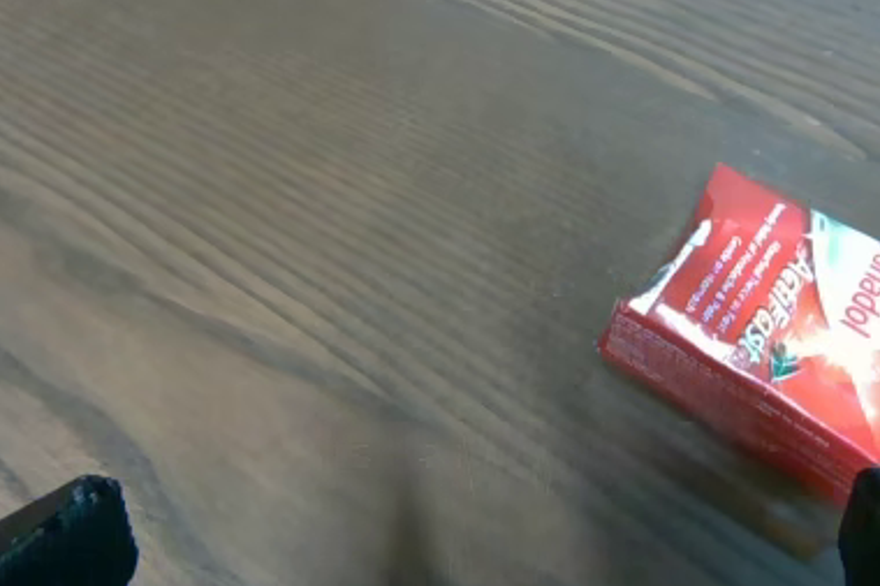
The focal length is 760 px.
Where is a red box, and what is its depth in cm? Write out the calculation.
Position in the image: (790, 330)
Edge pixels: (735, 440), (843, 224)
Apparent size = √((843 - 735)² + (440 - 224)²) = 241 px
Actual size ≈ 7.0 cm
Depth = focal length · actual size / apparent size = 760 · 7.0 / 241 = 22.1 cm
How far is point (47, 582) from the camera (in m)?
0.08
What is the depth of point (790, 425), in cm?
19.7
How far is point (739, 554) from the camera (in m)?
0.20
